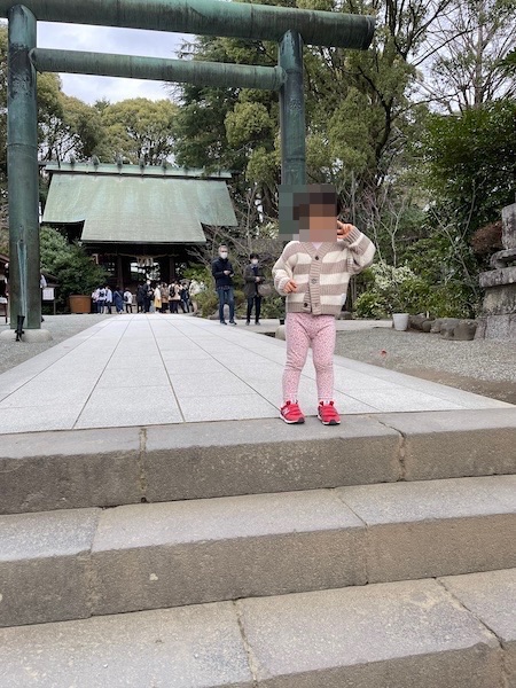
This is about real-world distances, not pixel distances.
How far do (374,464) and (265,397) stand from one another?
1.17 m

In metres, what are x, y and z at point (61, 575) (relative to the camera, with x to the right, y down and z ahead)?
(-0.66, 0.78, 1.70)

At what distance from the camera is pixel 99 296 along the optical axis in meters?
24.2

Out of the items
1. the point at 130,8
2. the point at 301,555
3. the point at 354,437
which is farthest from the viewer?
the point at 130,8

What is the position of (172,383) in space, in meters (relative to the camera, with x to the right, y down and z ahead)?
(-0.65, 0.30, 3.85)

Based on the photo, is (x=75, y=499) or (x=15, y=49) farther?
(x=15, y=49)

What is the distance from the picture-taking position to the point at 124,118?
38938mm

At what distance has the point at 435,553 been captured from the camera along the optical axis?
6.34ft

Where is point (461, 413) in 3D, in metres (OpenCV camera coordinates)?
(1.09, 0.37, 2.70)

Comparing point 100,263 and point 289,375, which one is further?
point 100,263

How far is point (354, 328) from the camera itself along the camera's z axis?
1013cm

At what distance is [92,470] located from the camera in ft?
6.71

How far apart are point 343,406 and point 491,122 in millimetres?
6917

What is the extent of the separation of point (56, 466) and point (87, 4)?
6742 millimetres

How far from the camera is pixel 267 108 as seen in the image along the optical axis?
20.4 m

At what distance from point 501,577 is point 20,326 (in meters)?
7.50

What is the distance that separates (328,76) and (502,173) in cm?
1106

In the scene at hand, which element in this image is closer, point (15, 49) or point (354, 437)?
point (354, 437)

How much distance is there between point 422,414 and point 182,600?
1570mm

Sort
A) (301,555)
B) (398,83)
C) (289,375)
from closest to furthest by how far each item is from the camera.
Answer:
(301,555)
(289,375)
(398,83)

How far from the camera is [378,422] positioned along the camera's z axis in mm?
2535

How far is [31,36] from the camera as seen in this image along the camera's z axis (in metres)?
7.12

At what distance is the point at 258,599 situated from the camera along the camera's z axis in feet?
5.93
